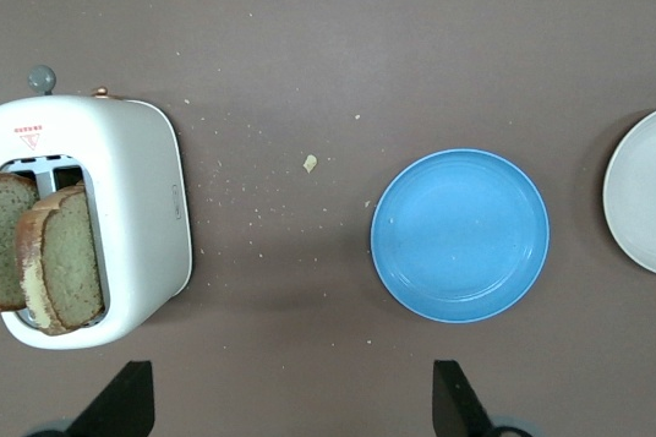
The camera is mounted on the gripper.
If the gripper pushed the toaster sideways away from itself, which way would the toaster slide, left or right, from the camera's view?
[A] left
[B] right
[A]

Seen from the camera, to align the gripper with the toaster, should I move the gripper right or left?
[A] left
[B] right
[A]

